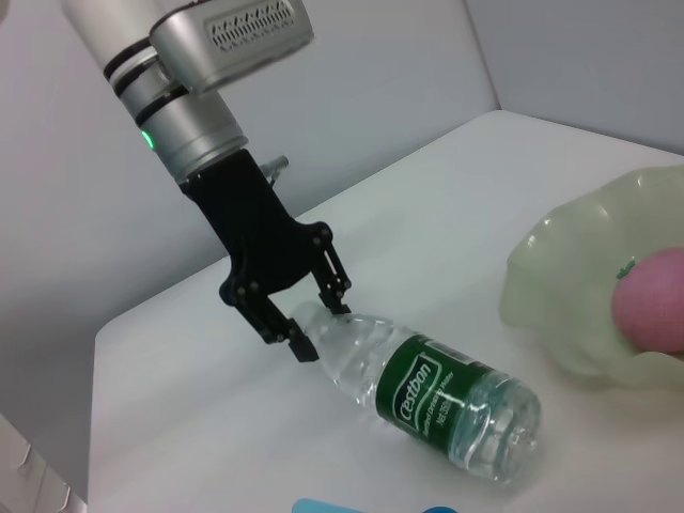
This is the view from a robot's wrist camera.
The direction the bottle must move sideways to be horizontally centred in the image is left.
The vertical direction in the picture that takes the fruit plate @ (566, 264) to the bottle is down.
